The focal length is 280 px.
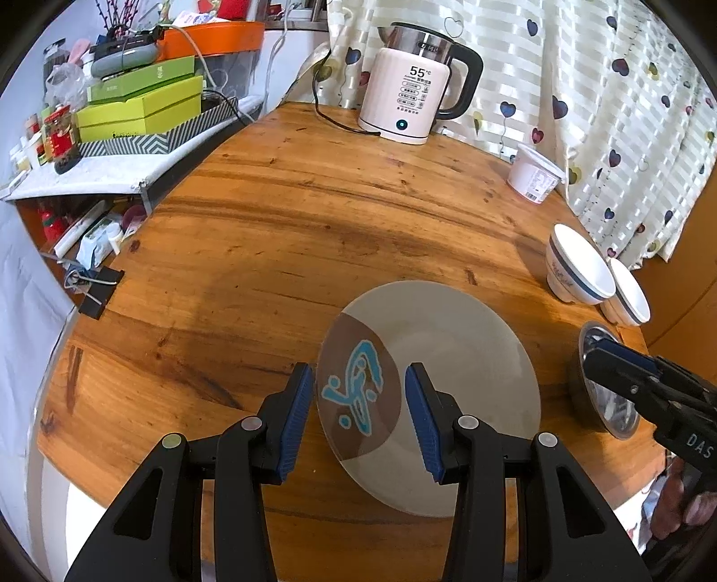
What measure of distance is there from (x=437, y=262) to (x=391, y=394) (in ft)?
0.503

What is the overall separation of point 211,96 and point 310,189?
369 millimetres

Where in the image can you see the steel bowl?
(605, 394)

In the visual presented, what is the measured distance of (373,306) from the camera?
16.9cm

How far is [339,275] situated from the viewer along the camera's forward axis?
22.1 centimetres

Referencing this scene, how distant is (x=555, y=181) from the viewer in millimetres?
386

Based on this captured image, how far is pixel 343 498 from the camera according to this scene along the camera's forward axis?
0.126m

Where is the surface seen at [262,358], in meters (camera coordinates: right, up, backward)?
(-0.060, -0.037, -0.167)

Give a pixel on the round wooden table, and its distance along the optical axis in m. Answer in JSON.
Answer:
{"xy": [314, 233], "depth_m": 0.244}

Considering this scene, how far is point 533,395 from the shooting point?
0.152 m

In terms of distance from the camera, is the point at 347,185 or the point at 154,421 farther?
the point at 347,185

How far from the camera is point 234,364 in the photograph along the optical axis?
0.160 metres

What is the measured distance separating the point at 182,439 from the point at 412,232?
0.264 meters

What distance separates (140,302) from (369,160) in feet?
1.108

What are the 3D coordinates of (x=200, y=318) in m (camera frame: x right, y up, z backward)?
(-0.110, -0.012, -0.173)

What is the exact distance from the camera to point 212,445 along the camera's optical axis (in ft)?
0.224

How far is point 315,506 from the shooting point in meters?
0.120

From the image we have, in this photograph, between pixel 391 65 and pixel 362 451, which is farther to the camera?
pixel 391 65

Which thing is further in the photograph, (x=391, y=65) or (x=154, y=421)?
(x=391, y=65)
